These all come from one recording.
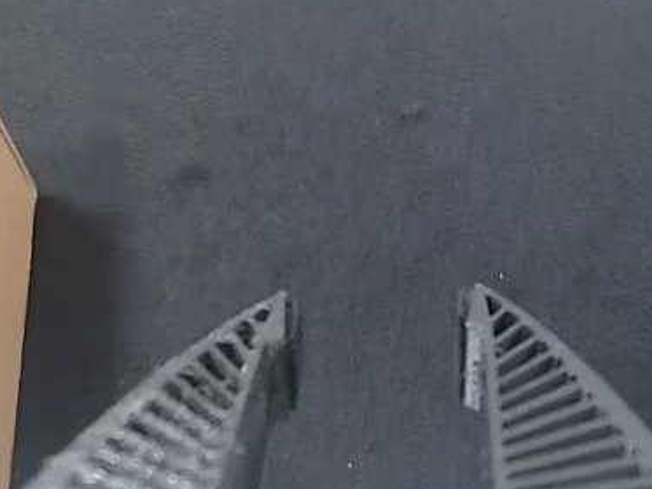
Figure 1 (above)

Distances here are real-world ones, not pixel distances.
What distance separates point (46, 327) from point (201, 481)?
25.0 cm
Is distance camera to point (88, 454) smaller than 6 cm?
no
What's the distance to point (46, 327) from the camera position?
32.4 cm
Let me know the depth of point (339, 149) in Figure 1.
36.6 cm
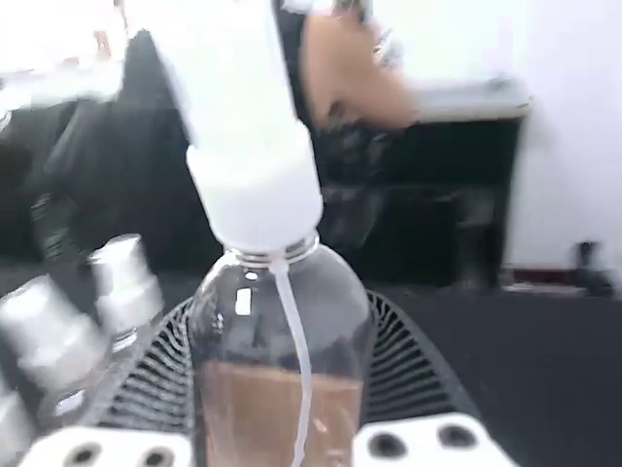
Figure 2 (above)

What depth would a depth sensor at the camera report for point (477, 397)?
28.1 cm
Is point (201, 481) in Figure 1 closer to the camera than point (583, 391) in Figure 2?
yes
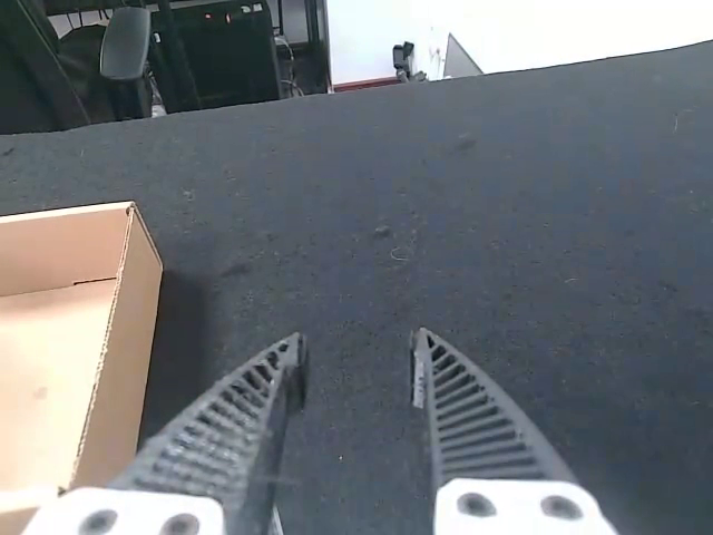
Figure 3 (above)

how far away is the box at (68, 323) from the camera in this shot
33.7 cm
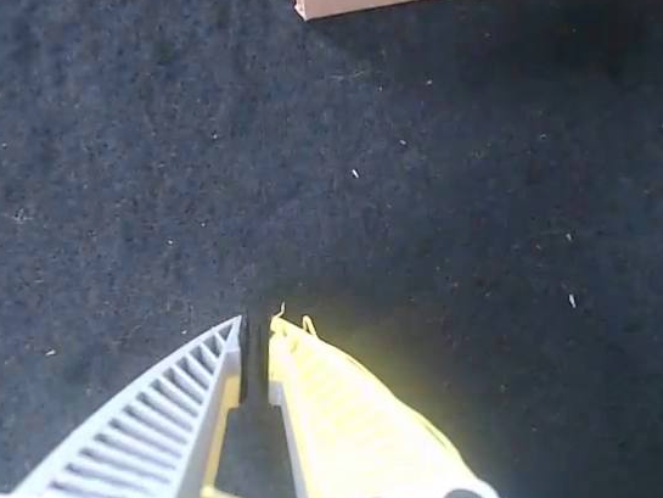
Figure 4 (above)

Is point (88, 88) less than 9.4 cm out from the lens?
no
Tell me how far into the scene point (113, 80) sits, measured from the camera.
16.0 cm
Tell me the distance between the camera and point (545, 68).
15.9 cm
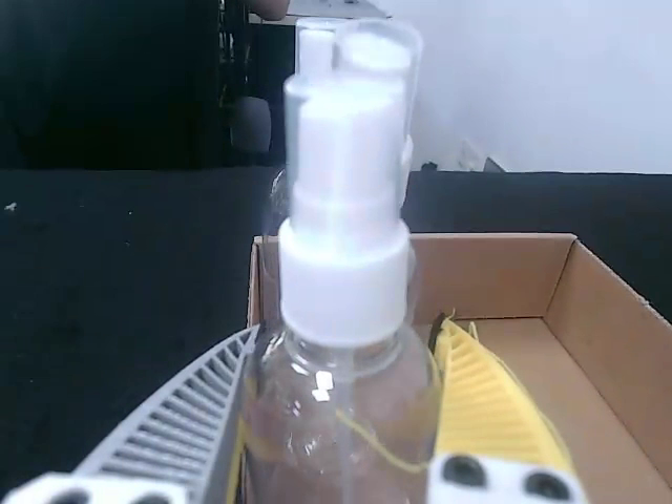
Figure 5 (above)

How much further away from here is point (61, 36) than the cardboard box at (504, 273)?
19.8 cm
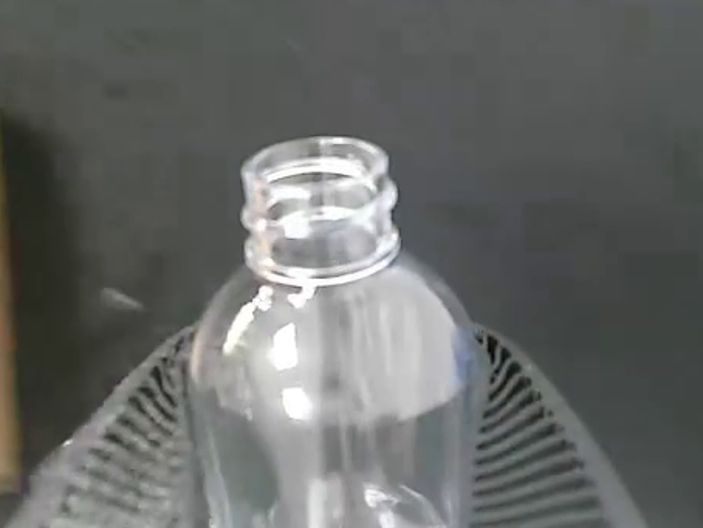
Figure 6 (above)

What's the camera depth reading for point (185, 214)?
28.6 cm
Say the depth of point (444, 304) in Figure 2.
36.5 cm
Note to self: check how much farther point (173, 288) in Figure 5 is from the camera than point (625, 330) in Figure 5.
6.3 cm
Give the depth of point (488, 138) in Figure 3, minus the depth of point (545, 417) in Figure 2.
18.8 cm
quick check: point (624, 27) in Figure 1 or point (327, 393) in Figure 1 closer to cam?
point (327, 393) in Figure 1
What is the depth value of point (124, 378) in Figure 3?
26.7 cm
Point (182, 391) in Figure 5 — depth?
9.7 cm
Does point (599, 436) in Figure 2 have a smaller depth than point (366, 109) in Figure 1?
yes
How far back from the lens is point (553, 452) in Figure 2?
24.1 cm
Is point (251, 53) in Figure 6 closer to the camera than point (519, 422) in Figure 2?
no
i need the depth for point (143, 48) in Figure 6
31.3 cm
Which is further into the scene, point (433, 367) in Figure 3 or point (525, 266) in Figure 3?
point (525, 266) in Figure 3
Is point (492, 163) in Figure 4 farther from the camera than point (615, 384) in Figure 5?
no
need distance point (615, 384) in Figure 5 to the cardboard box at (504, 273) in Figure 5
6.9 cm
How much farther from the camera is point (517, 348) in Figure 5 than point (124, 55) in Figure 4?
8.9 cm
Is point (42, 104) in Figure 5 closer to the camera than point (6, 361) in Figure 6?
no
